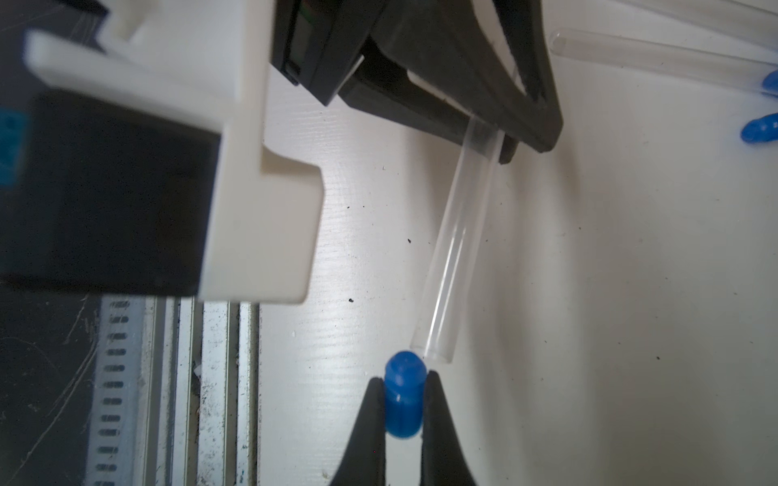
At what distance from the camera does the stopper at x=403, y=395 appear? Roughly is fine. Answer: around 9 centimeters
